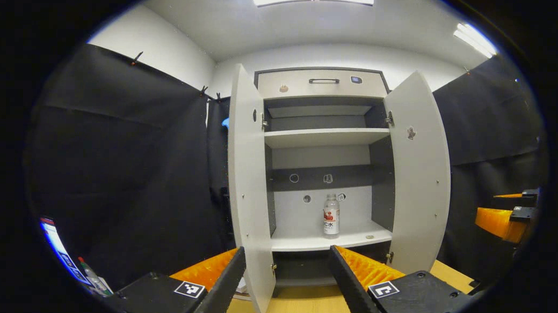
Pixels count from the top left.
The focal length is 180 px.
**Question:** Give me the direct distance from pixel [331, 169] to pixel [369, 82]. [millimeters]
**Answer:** 505 millimeters

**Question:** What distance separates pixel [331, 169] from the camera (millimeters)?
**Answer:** 833 millimeters

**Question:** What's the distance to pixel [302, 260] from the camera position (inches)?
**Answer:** 28 inches

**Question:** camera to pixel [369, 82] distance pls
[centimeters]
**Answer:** 55 centimeters

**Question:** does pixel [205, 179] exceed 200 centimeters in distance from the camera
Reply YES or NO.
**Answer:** NO

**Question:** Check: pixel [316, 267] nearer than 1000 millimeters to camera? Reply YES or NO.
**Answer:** YES

